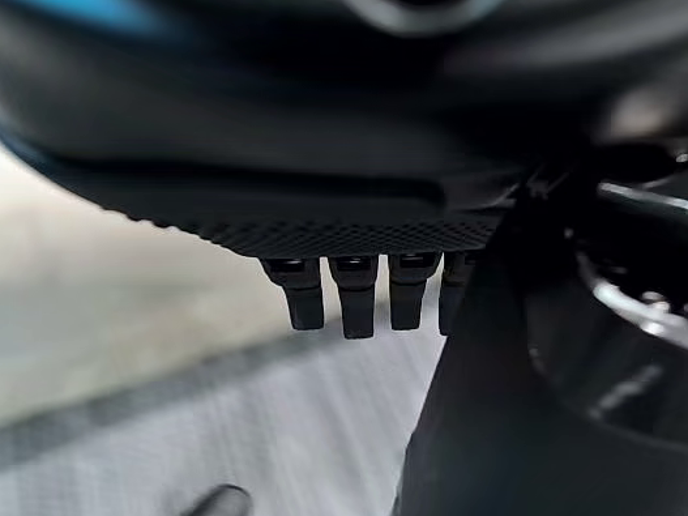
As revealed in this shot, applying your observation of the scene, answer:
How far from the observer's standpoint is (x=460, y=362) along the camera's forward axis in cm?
7.0

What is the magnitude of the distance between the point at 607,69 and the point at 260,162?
4.7 centimetres

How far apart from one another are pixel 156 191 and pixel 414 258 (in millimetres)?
77

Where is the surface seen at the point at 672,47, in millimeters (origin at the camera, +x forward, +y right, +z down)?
(43, 37, -24)

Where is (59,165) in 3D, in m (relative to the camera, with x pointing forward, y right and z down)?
(0.066, -0.043, -0.014)

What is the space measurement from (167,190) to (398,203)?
38 mm

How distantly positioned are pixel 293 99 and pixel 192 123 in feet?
0.048

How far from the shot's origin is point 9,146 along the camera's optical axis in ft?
0.215

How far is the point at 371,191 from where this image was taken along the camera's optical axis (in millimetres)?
66

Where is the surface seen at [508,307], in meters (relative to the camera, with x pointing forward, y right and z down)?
(0.061, 0.026, 0.008)

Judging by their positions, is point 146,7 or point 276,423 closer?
point 146,7

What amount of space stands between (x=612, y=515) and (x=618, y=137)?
55 millimetres

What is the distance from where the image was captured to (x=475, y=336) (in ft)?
0.220

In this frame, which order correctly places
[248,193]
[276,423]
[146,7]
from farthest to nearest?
[276,423], [248,193], [146,7]

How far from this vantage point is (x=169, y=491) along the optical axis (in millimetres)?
537

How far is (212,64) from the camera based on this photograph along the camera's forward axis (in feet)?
0.165

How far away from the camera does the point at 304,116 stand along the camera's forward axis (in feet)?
0.180

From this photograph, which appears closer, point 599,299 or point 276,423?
point 599,299

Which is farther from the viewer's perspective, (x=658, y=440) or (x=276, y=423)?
(x=276, y=423)

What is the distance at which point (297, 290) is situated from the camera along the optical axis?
0.155m

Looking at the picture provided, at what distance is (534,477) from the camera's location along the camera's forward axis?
0.057 meters

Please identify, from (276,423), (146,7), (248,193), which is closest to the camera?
(146,7)
